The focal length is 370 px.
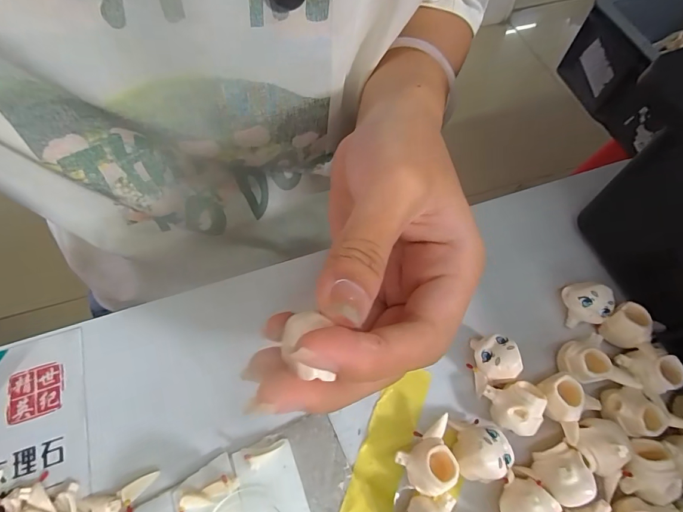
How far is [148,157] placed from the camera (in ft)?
0.775

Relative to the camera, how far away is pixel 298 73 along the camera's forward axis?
0.667ft

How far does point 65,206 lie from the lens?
235 mm

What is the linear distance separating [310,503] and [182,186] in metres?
0.204

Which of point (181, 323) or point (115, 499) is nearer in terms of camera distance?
point (115, 499)

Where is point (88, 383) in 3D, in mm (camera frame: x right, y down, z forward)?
(-113, 57, 164)

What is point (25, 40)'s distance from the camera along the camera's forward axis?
0.505 feet

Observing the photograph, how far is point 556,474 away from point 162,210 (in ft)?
0.815

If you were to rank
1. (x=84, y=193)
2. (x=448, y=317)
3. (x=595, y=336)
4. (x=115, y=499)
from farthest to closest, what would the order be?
(x=84, y=193)
(x=595, y=336)
(x=115, y=499)
(x=448, y=317)

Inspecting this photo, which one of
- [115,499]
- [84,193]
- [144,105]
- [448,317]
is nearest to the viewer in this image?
[448,317]

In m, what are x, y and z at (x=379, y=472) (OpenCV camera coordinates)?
(0.016, 0.090, 0.151)

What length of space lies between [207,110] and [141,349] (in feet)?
0.417

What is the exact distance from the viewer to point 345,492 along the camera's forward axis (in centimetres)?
14.5

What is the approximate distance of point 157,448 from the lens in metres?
0.154

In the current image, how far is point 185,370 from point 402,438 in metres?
0.102

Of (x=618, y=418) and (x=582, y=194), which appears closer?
(x=618, y=418)

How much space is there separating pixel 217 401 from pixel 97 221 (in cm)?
16.6

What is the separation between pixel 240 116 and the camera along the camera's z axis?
8.27 inches

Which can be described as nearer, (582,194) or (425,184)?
(425,184)

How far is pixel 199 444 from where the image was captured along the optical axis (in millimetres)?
156

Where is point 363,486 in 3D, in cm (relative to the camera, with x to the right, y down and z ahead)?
(0.9, 9.4, 14.6)

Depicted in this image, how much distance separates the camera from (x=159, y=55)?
17.6cm

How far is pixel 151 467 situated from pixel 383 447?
0.097 meters
